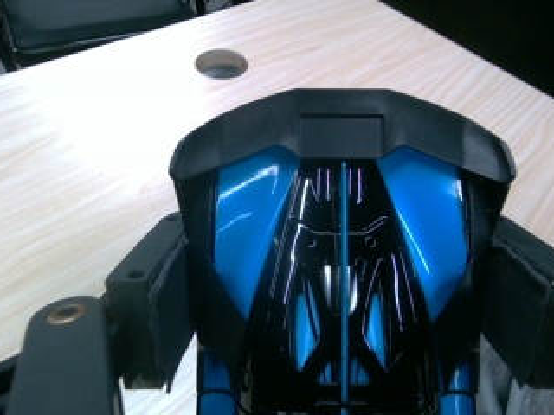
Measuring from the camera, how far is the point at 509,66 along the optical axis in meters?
0.468

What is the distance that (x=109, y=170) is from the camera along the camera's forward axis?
0.889ft

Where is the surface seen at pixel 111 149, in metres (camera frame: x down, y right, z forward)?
(-0.043, -0.122, 0.283)

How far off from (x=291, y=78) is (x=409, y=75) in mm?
123

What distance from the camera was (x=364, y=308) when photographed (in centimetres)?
7.3

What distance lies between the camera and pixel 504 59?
1.536ft

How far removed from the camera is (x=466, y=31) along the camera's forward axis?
486mm

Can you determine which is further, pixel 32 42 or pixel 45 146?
pixel 32 42

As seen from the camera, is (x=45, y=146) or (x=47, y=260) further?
(x=45, y=146)

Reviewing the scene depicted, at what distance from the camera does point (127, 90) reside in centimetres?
32.3

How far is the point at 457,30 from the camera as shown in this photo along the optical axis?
19.35 inches

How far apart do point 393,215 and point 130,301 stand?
5.1 cm

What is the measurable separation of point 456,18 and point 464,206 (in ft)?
1.718

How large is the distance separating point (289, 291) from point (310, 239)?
11 mm

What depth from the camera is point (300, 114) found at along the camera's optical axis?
7.5 cm

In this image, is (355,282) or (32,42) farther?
(32,42)

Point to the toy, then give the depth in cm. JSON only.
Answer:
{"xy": [340, 215], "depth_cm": 7.5}

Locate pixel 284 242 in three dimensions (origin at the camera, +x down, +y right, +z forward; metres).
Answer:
(0.007, 0.002, 0.075)
